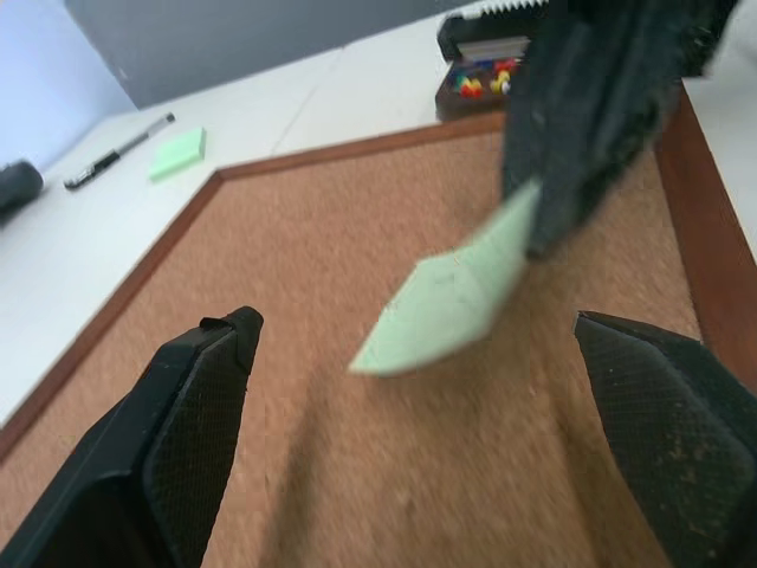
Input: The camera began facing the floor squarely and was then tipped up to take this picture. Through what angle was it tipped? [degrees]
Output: 52
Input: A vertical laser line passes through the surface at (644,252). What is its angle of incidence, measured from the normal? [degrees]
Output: 0
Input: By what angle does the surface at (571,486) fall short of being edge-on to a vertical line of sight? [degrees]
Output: 89
